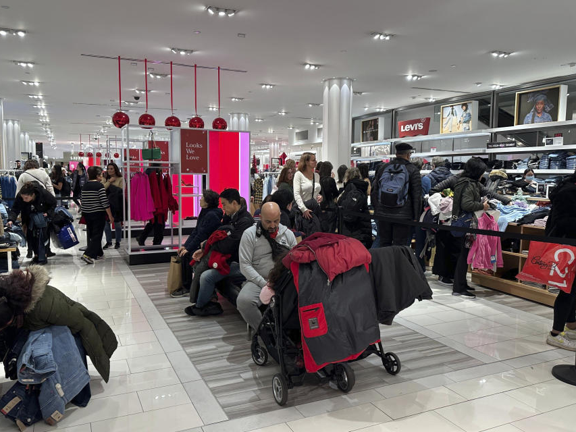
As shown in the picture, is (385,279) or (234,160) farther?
(234,160)

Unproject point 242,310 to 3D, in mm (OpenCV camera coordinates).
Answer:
(-372, 768, 3832)

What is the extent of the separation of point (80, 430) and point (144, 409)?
1.25 feet

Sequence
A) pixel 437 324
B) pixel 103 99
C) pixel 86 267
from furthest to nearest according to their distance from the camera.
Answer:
pixel 103 99 → pixel 86 267 → pixel 437 324

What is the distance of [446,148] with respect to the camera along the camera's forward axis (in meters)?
14.0

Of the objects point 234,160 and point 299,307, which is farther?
point 234,160

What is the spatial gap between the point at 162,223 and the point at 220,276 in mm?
3648

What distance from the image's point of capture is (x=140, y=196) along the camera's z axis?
749 cm

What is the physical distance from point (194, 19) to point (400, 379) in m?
5.53

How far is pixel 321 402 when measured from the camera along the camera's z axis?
9.99 feet

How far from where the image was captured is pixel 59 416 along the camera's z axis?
108 inches

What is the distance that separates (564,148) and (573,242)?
306 inches

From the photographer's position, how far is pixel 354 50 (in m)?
8.27

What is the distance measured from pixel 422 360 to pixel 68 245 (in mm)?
5840

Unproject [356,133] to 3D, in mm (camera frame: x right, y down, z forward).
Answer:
(2701, -3279, 18827)

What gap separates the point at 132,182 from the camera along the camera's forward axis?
7.46 metres

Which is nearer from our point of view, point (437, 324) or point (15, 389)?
point (15, 389)

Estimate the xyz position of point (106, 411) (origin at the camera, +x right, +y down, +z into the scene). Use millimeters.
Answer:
(-1118, 1203, 2906)

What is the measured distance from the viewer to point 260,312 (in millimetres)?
3781

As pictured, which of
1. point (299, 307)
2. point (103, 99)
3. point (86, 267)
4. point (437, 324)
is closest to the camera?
point (299, 307)

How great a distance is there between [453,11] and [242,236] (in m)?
4.43

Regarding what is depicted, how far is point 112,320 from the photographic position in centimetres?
468

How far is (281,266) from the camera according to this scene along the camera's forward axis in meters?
2.96
